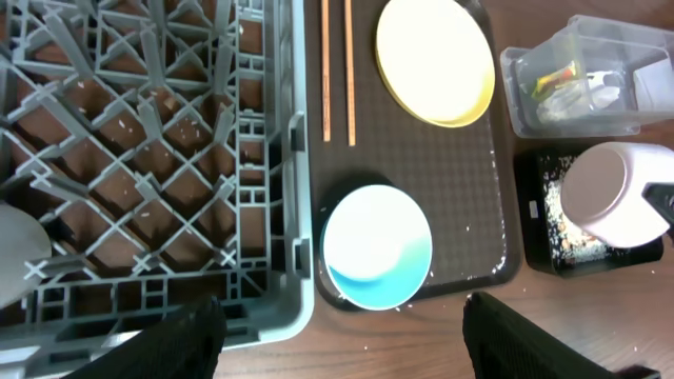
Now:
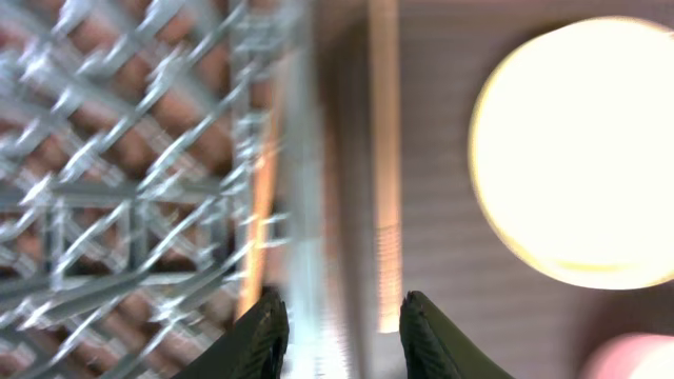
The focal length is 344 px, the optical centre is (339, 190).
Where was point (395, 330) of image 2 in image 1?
[328, 139]
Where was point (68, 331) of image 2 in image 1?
[98, 111]
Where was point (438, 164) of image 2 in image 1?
[352, 51]
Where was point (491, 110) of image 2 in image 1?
[381, 24]
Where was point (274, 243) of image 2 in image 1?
[254, 74]
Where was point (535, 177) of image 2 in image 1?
[405, 68]
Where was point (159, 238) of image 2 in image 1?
[176, 55]
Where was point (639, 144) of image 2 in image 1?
[455, 62]
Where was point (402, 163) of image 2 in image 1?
[332, 46]
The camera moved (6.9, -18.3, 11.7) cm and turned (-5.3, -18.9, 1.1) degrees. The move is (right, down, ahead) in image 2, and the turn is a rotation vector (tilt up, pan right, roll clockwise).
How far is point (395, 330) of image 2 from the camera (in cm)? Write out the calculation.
Same point in image 1: (328, 139)
Lens distortion: small
With the camera's turn undone = (328, 139) rotated by (5.3, 18.9, -1.1) degrees = (444, 102)
Parallax in y = 102 - 330 = -228 px
Pixels from centre = 102 - 190 = -88 px
Depth = (focal length * move down - pixels from centre * move ahead) / parallax = (344 * (-18.3) - (-88) * 11.7) / (-228) = (-6295.2 - (-1029.6)) / (-228) = -5265.6 / (-228) = 23.1 cm
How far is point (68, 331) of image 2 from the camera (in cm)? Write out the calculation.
Same point in image 1: (98, 111)
Lens distortion: small
With the camera's turn undone = (98, 111) rotated by (5.3, 18.9, -1.1) degrees = (235, 94)
Parallax in y = 94 - 331 = -237 px
Pixels from centre = 94 - 190 = -96 px
Depth = (focal length * move down - pixels from centre * move ahead) / parallax = (344 * (-18.3) - (-96) * 11.7) / (-237) = (-6295.2 - (-1123.2)) / (-237) = -5172 / (-237) = 21.8 cm
